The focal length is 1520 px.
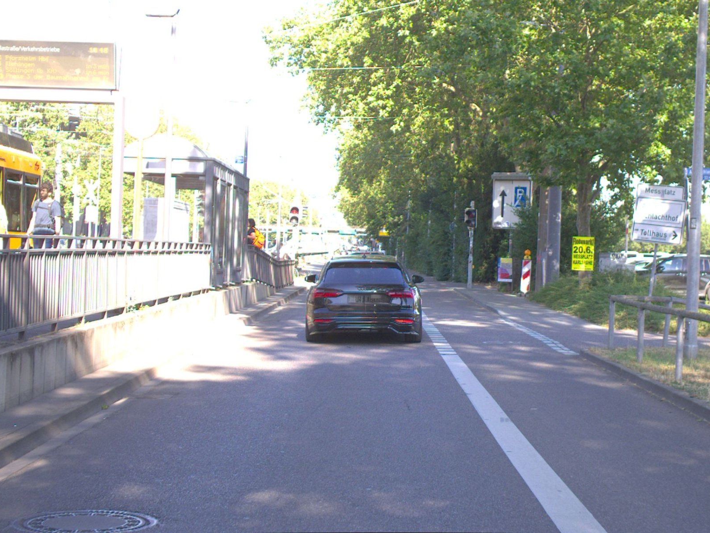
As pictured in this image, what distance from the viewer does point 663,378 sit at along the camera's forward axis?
16723 millimetres

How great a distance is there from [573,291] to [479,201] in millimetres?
27049

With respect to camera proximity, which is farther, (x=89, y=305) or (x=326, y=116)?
(x=326, y=116)

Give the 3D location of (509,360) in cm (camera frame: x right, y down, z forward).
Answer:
(208, 126, 2040)

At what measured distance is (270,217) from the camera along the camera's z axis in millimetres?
40717

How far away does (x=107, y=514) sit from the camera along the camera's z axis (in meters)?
8.60

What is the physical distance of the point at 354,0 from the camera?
52976mm

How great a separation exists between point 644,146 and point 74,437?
1052 inches

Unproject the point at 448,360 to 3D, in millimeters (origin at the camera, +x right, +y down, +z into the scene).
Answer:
(1259, 1251, 20426)

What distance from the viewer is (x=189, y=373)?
1793cm

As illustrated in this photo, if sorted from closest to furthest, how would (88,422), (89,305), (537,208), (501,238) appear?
1. (88,422)
2. (89,305)
3. (537,208)
4. (501,238)

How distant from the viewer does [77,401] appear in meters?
13.5

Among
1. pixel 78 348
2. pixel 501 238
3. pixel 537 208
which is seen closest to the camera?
pixel 78 348

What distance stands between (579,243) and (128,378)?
3663cm

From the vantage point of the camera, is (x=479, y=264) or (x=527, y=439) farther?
(x=479, y=264)

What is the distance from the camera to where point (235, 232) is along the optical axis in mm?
31776

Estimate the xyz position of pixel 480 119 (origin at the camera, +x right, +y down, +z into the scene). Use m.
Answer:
(5.10, -5.92, 61.42)

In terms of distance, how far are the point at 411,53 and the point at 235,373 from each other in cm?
3588

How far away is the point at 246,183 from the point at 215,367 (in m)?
15.4

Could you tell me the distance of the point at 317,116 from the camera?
57.5 meters

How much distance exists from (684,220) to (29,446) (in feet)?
79.8

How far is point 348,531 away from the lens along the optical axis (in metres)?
8.01

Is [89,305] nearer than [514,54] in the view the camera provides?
Yes
